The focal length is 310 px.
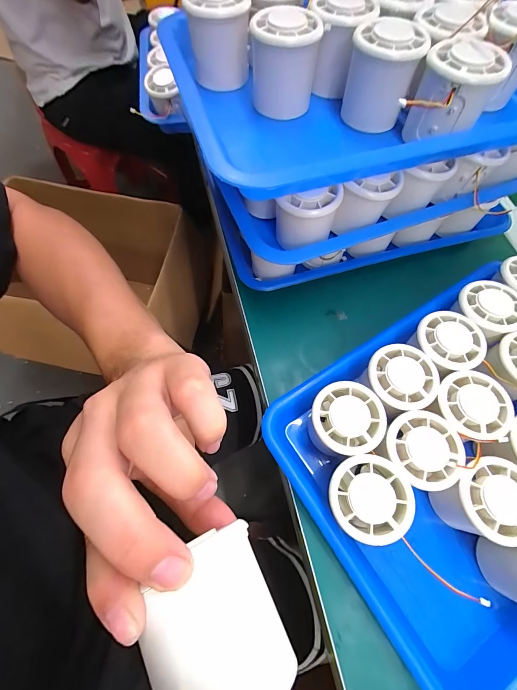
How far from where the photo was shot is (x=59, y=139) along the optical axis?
90.5 centimetres

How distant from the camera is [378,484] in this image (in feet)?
0.724

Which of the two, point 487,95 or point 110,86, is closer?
point 487,95

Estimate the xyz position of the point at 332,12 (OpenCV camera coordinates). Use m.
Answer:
(0.061, -0.275, 0.262)

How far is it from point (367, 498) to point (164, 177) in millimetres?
1314

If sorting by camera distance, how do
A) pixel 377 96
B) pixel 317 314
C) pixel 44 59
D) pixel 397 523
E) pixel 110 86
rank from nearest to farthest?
pixel 397 523 < pixel 377 96 < pixel 317 314 < pixel 44 59 < pixel 110 86

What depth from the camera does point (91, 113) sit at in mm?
803

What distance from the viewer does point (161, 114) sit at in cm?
44.5

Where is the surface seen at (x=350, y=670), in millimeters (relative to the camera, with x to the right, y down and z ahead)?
(67, 238, 223)

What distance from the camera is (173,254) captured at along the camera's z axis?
867 millimetres

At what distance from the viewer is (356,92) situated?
26.9cm

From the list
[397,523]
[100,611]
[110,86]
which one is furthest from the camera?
[110,86]

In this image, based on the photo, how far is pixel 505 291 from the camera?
0.292m

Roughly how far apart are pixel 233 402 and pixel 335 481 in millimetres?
291

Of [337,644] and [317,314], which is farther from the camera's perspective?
[317,314]

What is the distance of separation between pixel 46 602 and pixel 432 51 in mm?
538

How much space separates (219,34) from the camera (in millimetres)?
268

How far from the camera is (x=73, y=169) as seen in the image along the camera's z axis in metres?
1.173

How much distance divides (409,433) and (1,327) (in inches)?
35.05

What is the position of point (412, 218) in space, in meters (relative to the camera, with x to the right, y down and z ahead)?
(0.145, -0.119, 0.294)

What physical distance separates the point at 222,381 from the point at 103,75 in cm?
80.4

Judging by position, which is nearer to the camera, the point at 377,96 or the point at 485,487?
the point at 485,487

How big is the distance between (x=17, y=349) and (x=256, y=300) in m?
0.739
